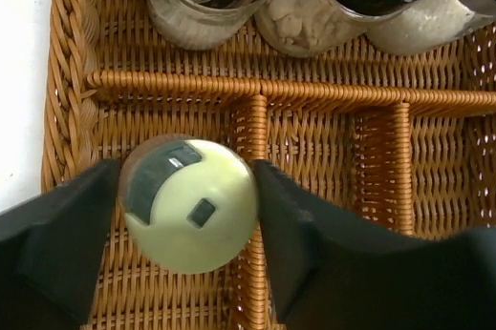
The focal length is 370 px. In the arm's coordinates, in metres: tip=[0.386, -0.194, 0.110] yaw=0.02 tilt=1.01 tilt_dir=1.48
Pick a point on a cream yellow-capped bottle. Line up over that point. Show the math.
Cream yellow-capped bottle: pixel (187, 202)
Going straight down, the gripper lands at: (183, 167)
Error right in the image ≈ -0.002 m
Error up in the image ≈ -0.012 m
Image right, in the arm's axes = (cos(yaw), sin(yaw)) = (cos(0.02), sin(0.02)) = (1.000, 0.020)
Image up, in the arm's axes = (-sin(yaw), cos(yaw)) = (-0.020, 1.000)
Move = error right * image right + error up * image up = -0.002 * (1.000, 0.020) + (-0.012) * (-0.020, 1.000) = (-0.002, -0.012) m
New position = tip + move = (0.386, -0.194) + (-0.002, -0.012) = (0.384, -0.206) m
Length of the move = sqrt((-0.002)^2 + (-0.012)^2) = 0.012 m
Lined up before moving (within 0.02 m)? 0.012 < 0.02, so yes
